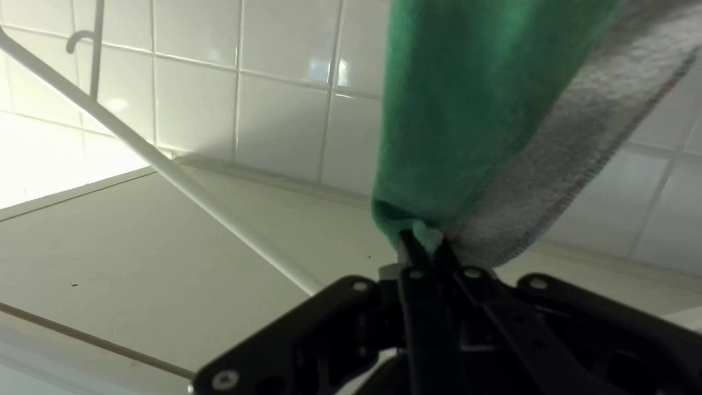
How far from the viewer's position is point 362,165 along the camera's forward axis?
440mm

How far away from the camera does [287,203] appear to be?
0.42 meters

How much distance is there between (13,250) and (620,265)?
0.51m

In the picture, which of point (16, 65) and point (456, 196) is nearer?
point (456, 196)

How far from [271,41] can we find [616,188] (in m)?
0.37

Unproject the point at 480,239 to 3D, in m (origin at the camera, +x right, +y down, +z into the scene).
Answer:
(0.051, 0.016, 0.162)

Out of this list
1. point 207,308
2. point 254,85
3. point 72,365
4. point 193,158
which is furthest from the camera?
point 193,158

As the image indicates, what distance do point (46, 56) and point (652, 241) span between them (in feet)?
2.35

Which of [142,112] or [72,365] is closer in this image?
[72,365]

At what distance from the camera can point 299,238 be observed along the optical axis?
35.9cm

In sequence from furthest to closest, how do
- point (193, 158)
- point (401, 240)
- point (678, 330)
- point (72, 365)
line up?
1. point (193, 158)
2. point (72, 365)
3. point (401, 240)
4. point (678, 330)

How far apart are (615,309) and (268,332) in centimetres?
8.9

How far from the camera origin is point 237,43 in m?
0.43

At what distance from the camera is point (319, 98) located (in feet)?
1.41

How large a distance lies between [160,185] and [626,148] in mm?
454

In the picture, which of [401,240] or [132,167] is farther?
[132,167]

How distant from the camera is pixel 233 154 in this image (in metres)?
0.48

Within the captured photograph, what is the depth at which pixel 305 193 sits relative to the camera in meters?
0.45

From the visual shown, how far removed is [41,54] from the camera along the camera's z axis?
50.3 centimetres

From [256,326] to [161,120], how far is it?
351 mm

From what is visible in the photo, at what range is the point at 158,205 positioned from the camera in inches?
14.61

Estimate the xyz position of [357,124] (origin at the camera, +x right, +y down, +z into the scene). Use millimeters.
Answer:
(5, -80, 427)

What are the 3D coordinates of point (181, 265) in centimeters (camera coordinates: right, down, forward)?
(-12.3, 4.7, 28.8)
